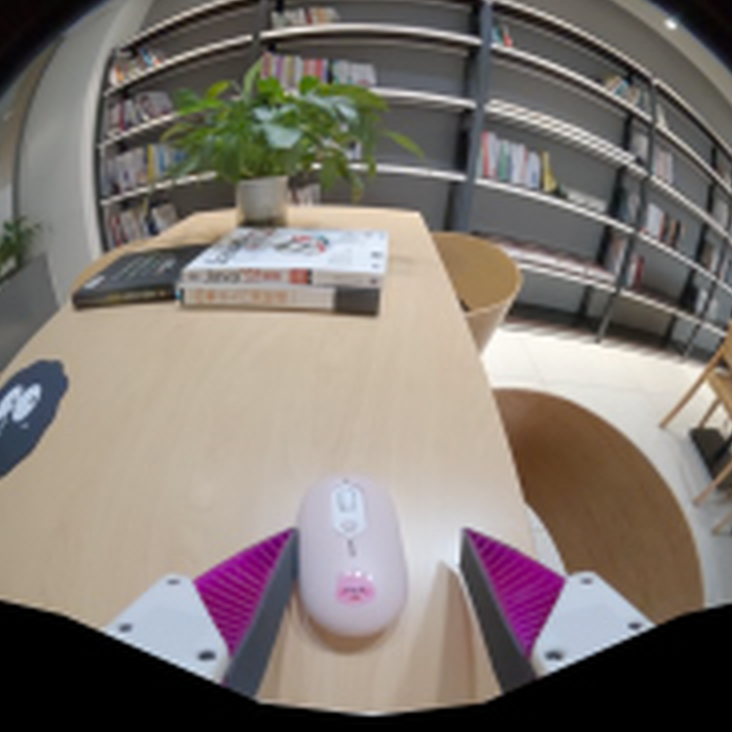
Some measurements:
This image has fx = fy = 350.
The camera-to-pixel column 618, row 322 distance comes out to 227 cm.
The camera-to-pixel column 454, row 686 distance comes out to 13 cm.
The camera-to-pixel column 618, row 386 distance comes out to 167 cm.
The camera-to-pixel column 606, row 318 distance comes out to 194 cm.
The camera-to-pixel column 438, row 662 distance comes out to 14 cm.
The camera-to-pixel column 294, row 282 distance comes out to 42 cm.
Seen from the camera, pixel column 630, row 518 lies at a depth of 26 cm.
